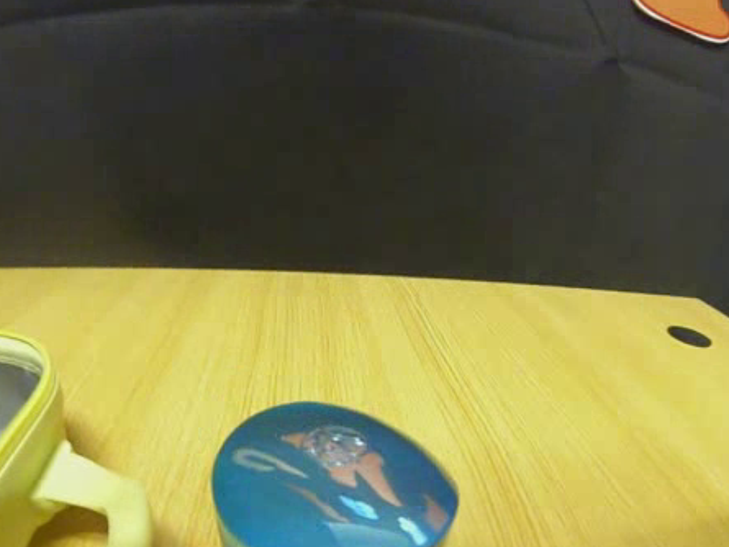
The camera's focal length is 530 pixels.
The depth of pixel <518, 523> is 0.237 metres.
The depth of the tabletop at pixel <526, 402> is 0.360 metres.
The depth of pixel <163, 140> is 0.493 metres.
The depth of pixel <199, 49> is 0.450 metres.
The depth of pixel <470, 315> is 0.508 metres.
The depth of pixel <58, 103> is 0.457 metres.
